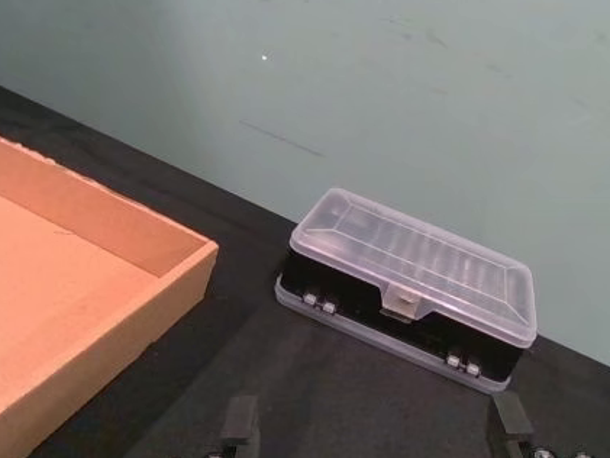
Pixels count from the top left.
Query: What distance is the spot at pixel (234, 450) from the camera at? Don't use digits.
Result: Six inches
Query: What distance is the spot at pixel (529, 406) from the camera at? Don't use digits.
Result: Thirteen inches
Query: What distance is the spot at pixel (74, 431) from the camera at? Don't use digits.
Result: Nine inches
